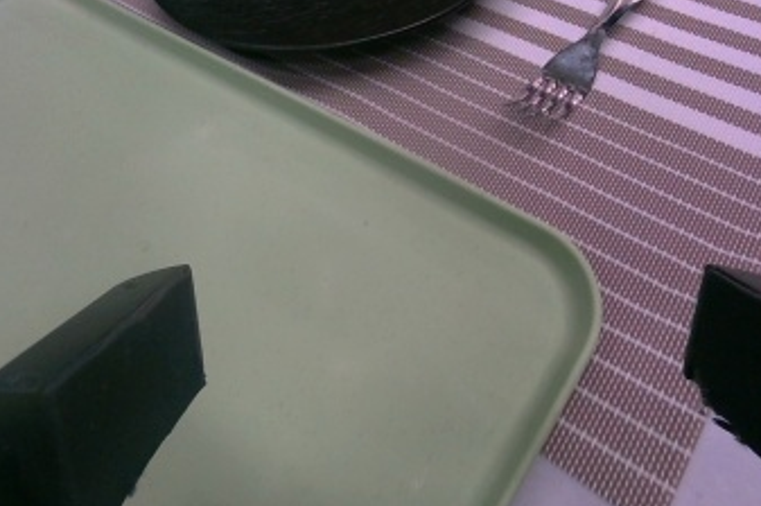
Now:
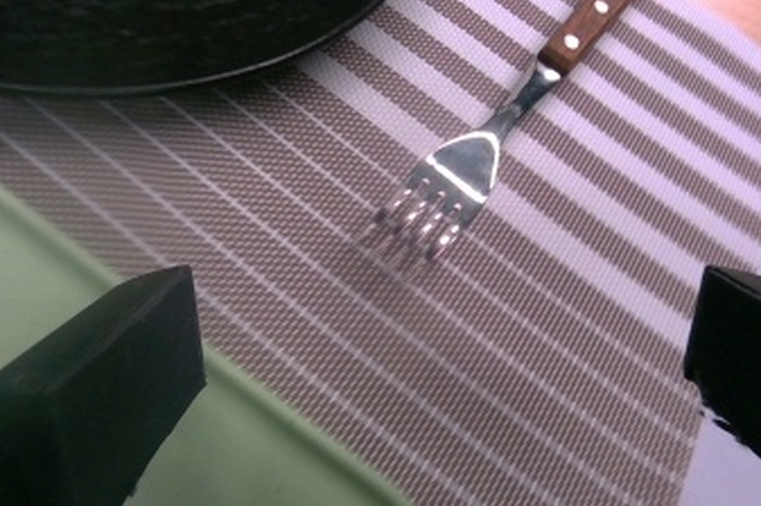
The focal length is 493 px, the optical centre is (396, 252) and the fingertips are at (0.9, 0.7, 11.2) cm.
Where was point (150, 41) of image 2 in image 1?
[352, 15]
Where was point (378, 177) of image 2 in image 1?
[514, 81]
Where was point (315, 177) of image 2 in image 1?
[472, 86]
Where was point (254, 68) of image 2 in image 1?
[418, 24]
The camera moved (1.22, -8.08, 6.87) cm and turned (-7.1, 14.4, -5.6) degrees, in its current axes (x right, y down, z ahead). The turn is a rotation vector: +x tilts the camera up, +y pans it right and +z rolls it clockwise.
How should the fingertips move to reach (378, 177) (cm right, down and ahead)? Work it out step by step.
In image 1: (514, 81)
Lens distortion: small
Without the rotation = (514, 81) rotated by (7.1, -14.4, 5.6) degrees = (410, 23)
Shift in y = 23 − 177 = -154 px
Pixels from centre = 23 − 252 = -229 px
Depth = (focal length × move down − pixels from centre × move ahead) ÷ shift = (493 × (-8.08) − (-229) × 6.87) ÷ (-154) = (-3983.44 − (-1573.23)) ÷ (-154) = -2410.21 ÷ (-154) = 15.7 cm
Right of the camera = (x − centre x) × depth ÷ focal length = (378 − 396) × 15.7 ÷ 493 = -0.6 cm
Down from the camera = (y − centre y) × depth ÷ focal length = (177 − 252) × 15.7 ÷ 493 = -2.4 cm
Offset = (right, down, depth) − fingertips = (-0.6, -2.4, 15.7) − (0.9, 0.7, 11.2) = (-1.5, -3.1, 4.5) cm
Is that point where the fingertips would close? no
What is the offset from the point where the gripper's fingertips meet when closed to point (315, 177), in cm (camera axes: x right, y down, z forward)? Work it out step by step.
In image 1: (472, 86)
Lens distortion: small
Without the rotation = (472, 86) rotated by (7.1, -14.4, 5.6) degrees = (368, 19)
Shift in y = 19 − 177 = -158 px
Pixels from centre = 19 − 252 = -233 px
Depth = (focal length × move down − pixels from centre × move ahead) ÷ shift = (493 × (-8.08) − (-233) × 6.87) ÷ (-158) = (-3983.44 − (-1600.71)) ÷ (-158) = -2382.73 ÷ (-158) = 15.1 cm
Right of the camera = (x − centre x) × depth ÷ focal length = (315 − 396) × 15.1 ÷ 493 = -2.5 cm
Down from the camera = (y − centre y) × depth ÷ focal length = (177 − 252) × 15.1 ÷ 493 = -2.3 cm
Offset = (right, down, depth) − fingertips = (-2.5, -2.3, 15.1) − (0.9, 0.7, 11.2) = (-3.4, -3.0, 3.9) cm
Is that point where the fingertips would close? no
